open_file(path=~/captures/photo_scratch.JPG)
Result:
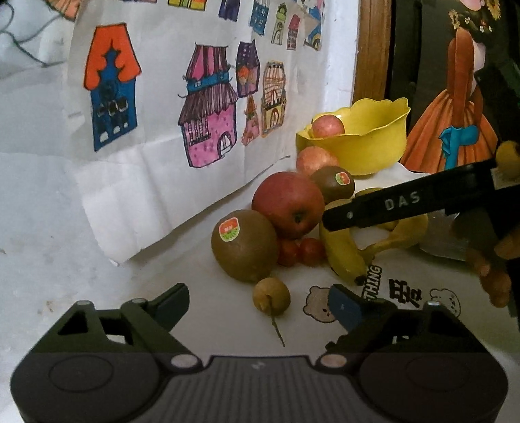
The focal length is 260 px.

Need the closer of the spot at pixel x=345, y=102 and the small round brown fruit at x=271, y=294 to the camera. the small round brown fruit at x=271, y=294
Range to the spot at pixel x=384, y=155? roughly 0.384 m
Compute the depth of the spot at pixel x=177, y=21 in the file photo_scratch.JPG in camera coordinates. roughly 0.144 m
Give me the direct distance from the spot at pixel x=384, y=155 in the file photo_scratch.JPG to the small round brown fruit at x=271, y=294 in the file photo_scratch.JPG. roughly 0.328 m
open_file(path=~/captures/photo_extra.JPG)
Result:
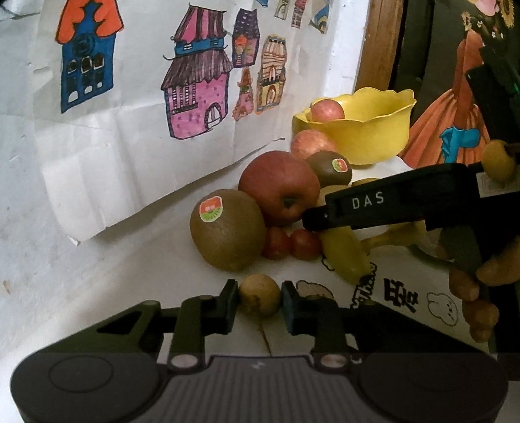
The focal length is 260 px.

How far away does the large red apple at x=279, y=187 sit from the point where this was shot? roughly 0.208 m
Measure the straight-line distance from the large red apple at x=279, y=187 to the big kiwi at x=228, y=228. roughly 0.061 m
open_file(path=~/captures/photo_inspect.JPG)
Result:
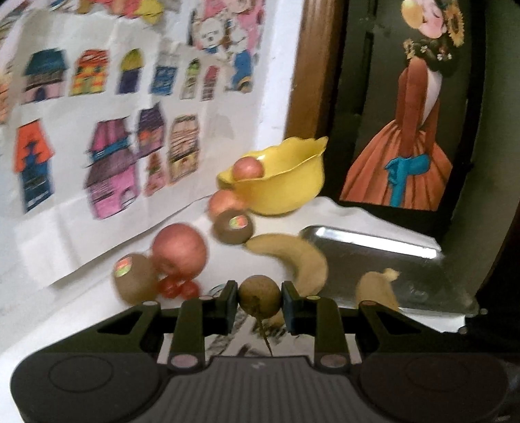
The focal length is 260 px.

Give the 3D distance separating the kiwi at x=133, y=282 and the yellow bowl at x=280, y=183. roughly 0.280 m
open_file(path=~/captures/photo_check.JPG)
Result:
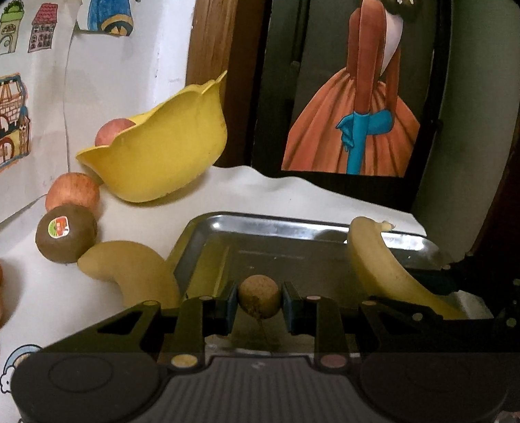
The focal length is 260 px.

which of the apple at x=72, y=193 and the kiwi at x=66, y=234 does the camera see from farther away the apple
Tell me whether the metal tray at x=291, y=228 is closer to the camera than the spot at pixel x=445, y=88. yep
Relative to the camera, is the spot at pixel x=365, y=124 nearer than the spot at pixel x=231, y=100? nope
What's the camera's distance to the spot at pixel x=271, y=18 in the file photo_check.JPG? roughly 0.516 m
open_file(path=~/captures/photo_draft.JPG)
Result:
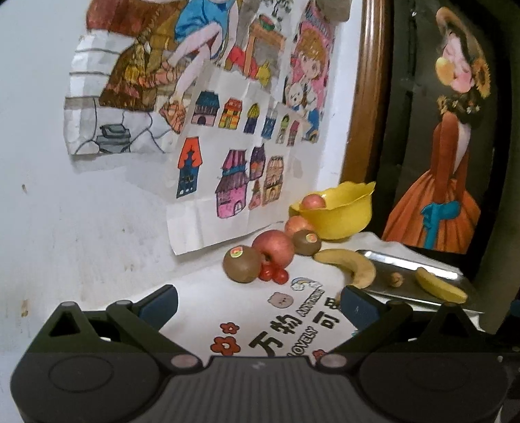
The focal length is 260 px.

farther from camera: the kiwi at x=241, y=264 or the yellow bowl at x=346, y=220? the yellow bowl
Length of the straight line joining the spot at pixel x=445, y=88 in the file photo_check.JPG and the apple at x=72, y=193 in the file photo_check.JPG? roughly 1.640 m
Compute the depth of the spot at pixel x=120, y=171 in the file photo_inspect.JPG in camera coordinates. roughly 0.268 m
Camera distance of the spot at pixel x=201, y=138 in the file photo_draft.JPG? roughly 0.332 m
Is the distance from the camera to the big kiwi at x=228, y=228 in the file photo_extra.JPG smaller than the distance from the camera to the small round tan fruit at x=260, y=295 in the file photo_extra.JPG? nope
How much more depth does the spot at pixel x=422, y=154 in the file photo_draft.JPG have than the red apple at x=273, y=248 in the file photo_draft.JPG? roughly 0.488 m
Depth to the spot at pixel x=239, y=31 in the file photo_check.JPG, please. roughly 0.395 m
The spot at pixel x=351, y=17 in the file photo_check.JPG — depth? roughly 0.564 m
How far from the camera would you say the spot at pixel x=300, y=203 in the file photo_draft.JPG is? roughly 0.694 m
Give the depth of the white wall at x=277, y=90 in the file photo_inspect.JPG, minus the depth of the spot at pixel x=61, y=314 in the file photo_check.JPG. 0.464 m
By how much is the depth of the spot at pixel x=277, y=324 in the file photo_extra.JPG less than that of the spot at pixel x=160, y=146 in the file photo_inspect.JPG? 0.171 m
